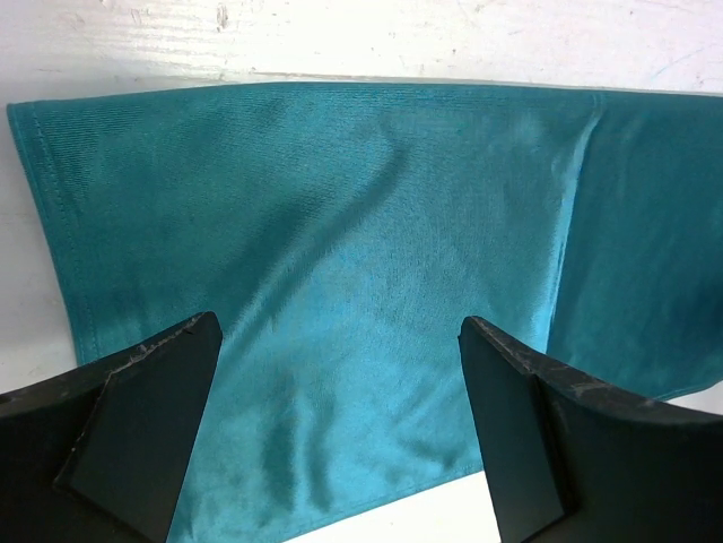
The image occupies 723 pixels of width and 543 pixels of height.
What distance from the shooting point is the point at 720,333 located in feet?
1.25

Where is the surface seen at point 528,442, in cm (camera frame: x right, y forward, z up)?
(3.6, 9.1, -3.4)

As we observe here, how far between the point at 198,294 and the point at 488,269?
5.94 inches

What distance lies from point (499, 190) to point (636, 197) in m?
0.11

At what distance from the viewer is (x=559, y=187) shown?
0.797 ft

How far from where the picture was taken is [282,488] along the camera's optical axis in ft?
0.77

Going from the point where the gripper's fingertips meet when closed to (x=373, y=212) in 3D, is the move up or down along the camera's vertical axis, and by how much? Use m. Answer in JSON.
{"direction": "up", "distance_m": 0.046}

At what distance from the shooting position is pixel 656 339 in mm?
340

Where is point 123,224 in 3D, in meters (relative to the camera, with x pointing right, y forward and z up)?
(-0.084, 0.162, 0.019)

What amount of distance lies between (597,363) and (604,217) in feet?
0.37

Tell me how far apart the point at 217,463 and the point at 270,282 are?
9.5 centimetres

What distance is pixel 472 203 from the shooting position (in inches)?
8.77

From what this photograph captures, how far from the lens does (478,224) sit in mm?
229

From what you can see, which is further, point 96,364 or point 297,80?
point 297,80

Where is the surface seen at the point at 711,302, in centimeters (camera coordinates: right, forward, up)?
(29.1, 35.6, -2.2)

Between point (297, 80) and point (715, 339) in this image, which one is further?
point (715, 339)

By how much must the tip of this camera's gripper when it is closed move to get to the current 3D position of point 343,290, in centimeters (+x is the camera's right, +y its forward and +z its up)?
(0.1, 6.1, 1.0)

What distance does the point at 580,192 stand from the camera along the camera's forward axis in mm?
251

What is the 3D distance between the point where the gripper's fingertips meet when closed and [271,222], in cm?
6.0

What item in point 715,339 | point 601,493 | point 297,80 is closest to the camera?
point 601,493

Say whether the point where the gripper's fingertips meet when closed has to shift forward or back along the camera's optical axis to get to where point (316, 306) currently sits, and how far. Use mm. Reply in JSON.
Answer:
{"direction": "forward", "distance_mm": 58}

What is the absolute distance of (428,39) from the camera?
186 millimetres

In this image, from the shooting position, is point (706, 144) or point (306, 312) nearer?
point (306, 312)

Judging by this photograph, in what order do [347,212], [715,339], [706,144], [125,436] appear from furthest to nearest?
[715,339] → [706,144] → [347,212] → [125,436]

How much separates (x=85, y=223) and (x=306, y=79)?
0.320 feet

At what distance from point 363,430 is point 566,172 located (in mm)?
180

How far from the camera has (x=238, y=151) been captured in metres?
0.17
